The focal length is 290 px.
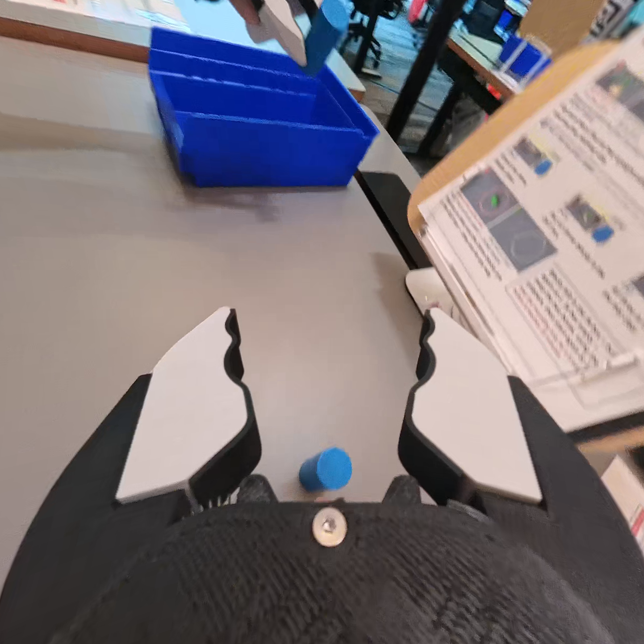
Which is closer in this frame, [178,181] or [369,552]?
[369,552]

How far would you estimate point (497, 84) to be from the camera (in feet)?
4.66

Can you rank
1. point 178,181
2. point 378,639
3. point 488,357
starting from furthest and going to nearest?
point 178,181, point 488,357, point 378,639

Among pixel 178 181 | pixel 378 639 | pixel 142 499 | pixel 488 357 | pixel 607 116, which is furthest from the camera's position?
pixel 178 181

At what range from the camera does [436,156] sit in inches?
95.35

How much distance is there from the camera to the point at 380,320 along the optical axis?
40.0cm

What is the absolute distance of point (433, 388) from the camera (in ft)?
0.27

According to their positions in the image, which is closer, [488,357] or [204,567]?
[204,567]

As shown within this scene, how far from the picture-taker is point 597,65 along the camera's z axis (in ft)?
0.88

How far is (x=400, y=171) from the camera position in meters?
0.63

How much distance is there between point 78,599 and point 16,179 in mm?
479

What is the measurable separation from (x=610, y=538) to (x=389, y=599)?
1.67 inches

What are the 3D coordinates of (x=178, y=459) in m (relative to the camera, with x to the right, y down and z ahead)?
(-0.031, 0.030, 0.065)

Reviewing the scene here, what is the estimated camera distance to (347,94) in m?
0.50

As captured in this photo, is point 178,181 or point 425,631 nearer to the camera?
point 425,631

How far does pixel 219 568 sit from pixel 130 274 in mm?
356

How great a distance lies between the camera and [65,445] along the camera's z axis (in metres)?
0.24

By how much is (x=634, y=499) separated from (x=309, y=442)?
44.4 cm

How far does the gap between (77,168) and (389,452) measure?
511mm

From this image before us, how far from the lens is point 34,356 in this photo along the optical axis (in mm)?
263

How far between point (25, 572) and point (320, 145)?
0.49 meters

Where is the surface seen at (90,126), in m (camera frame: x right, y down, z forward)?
(-0.325, -0.276, 0.424)

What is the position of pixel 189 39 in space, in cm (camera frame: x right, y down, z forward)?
(-19.3, -41.5, 43.7)
